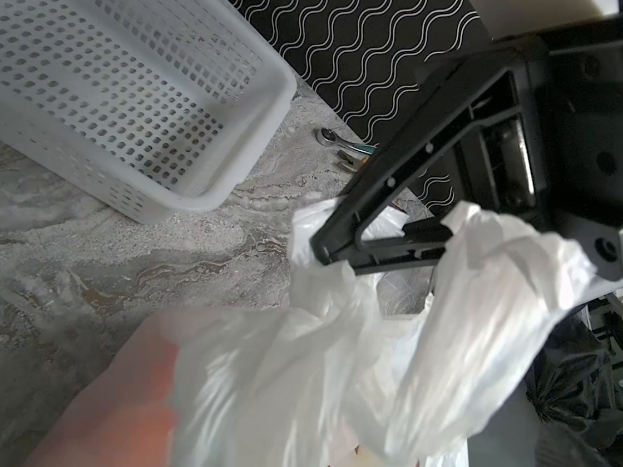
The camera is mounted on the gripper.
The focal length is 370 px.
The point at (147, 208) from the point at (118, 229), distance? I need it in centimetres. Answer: Around 5.0cm, point to point.
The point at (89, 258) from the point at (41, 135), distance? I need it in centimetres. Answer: Around 9.9cm, point to point.
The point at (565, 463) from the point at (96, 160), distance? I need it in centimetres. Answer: Around 32.5cm, point to point.
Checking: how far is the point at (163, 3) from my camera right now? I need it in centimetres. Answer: Close to 47.3cm.
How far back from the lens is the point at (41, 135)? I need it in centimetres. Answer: About 33.1cm from the camera.
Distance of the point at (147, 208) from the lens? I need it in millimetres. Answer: It's about 367mm away.
